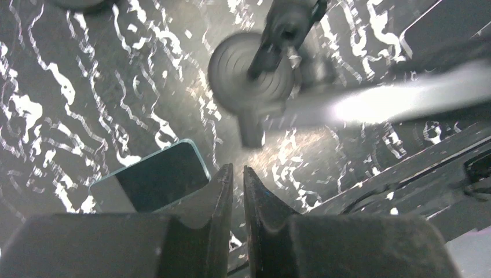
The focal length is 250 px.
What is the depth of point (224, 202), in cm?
9.0
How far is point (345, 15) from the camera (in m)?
0.34
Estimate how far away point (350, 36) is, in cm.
34.4
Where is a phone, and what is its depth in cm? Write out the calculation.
Location: (142, 187)
Edge pixels: (96, 209), (201, 159)
Span in the image = √((201 − 96)² + (209 − 159)²) = 116 px
Real span ≈ 15.4 cm
Distance = focal length × real span / span in the image = 250 × 15.4 / 116 = 33.2 cm
